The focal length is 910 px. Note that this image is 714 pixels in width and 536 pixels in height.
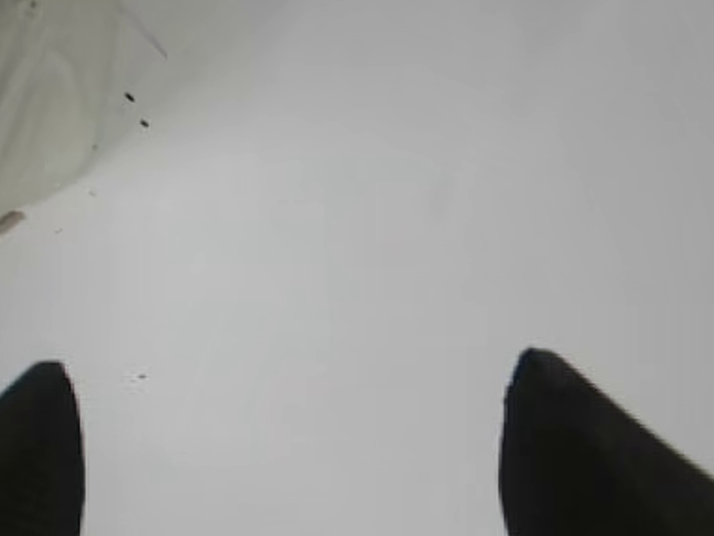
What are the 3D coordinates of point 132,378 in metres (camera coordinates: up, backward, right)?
(-0.037, -0.304, -0.075)

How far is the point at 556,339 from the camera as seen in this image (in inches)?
10.96

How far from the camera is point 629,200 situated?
0.859 ft

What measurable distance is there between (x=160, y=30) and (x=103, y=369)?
0.115 meters

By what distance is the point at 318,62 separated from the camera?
26.1 centimetres

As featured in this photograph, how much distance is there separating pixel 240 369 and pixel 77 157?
85 millimetres

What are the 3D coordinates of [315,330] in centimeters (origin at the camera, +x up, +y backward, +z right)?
(-2.0, -28.9, -1.3)

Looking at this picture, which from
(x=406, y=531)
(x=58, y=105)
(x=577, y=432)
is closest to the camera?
(x=577, y=432)

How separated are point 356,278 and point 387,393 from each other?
0.130 feet

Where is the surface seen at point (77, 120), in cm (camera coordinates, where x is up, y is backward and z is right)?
(4.4, -26.3, -8.2)

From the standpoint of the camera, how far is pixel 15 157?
0.228 metres

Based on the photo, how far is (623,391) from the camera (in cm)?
28.1

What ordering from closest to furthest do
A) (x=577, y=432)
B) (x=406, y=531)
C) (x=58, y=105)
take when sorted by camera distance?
1. (x=577, y=432)
2. (x=58, y=105)
3. (x=406, y=531)

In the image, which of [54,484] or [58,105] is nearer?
[54,484]

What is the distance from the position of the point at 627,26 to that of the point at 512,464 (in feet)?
0.544

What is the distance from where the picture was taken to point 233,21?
261 millimetres

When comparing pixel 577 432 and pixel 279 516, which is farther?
pixel 279 516

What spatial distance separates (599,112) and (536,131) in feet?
0.057

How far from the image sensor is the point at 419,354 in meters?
0.286

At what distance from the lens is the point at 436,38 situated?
25.5 cm

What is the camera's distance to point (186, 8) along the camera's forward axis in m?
0.261

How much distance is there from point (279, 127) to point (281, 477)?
0.118 metres

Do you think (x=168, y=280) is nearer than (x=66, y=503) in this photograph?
No
